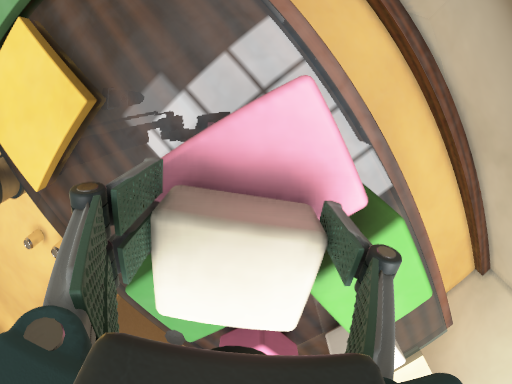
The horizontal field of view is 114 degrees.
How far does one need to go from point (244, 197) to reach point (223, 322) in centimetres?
10.2

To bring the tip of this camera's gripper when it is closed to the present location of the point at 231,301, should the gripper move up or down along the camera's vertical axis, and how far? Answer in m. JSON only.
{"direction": "down", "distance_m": 0.064}

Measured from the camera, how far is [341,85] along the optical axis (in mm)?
305

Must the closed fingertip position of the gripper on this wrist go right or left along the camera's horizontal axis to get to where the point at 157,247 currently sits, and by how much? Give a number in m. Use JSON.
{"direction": "left", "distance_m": 0.055}

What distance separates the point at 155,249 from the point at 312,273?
10.9 centimetres

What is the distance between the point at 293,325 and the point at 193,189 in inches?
5.38

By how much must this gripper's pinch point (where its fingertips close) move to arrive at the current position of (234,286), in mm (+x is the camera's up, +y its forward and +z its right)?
(-50, -4, -5)

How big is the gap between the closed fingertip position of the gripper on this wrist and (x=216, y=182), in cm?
4.6

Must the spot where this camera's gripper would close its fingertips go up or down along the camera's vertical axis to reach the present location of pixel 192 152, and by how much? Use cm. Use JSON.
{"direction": "up", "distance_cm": 4.8}

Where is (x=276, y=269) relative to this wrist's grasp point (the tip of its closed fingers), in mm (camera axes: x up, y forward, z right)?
(-36, -8, 24)

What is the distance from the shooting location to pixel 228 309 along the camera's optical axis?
0.589ft

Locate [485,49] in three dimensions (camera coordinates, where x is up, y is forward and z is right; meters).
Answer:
(0.431, 0.465, 0.694)

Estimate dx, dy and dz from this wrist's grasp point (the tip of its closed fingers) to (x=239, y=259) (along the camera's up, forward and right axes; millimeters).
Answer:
(-28, -12, 0)

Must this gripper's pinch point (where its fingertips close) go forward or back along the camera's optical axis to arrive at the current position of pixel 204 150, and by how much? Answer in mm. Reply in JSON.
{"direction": "forward", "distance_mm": 23}

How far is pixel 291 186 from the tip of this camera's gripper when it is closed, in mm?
57

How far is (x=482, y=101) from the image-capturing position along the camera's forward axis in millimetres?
624

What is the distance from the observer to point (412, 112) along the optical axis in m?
0.903

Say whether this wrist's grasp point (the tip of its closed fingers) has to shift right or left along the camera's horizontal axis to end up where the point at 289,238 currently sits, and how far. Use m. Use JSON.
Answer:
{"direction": "right", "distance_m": 0.031}

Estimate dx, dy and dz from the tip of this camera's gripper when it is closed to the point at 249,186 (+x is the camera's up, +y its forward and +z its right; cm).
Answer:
(2.1, 3.4, 0.5)

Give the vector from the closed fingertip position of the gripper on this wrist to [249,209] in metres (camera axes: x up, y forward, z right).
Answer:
(0.004, 0.004, 0.006)
